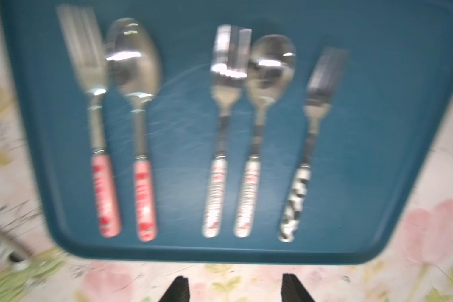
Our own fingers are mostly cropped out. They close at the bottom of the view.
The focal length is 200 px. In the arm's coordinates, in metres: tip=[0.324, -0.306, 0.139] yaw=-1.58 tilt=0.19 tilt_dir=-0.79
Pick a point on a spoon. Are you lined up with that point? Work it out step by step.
Spoon: at (273, 55)
Where the gripper would land: (220, 191)
Gap right in the image: about 0.045 m
Gap up in the image: about 0.110 m
Image right, in the arm's axes = (cos(yaw), sin(yaw)) = (cos(-1.58), sin(-1.58)) = (-0.009, -1.000)
Image up, in the arm's axes = (-sin(yaw), cos(yaw)) = (1.000, -0.009)
Move = gap right * image right + gap up * image up = 0.045 * (-0.009, -1.000) + 0.110 * (1.000, -0.009) = (0.110, -0.046) m
Goal = tip + move = (0.324, -0.306) + (0.110, -0.046) = (0.434, -0.352) m
Length of the move = sqrt(0.110^2 + (-0.046)^2) = 0.119 m
Lined up (within 0.02 m)? 0.119 >= 0.02, so no
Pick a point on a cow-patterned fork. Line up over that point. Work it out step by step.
Cow-patterned fork: at (327, 72)
Where the gripper would land: (220, 191)
Gap right in the image: about 0.095 m
Gap up in the image: about 0.099 m
Image right, in the arm's axes = (cos(yaw), sin(yaw)) = (cos(-1.58), sin(-1.58)) = (-0.009, -1.000)
Image up, in the arm's axes = (-sin(yaw), cos(yaw)) = (1.000, -0.009)
Move = gap right * image right + gap up * image up = 0.095 * (-0.009, -1.000) + 0.099 * (1.000, -0.009) = (0.098, -0.096) m
Goal = tip + move = (0.324, -0.306) + (0.098, -0.096) = (0.422, -0.402) m
Length of the move = sqrt(0.098^2 + (-0.096)^2) = 0.137 m
Lined up already (within 0.02 m)? 0.137 >= 0.02, so no
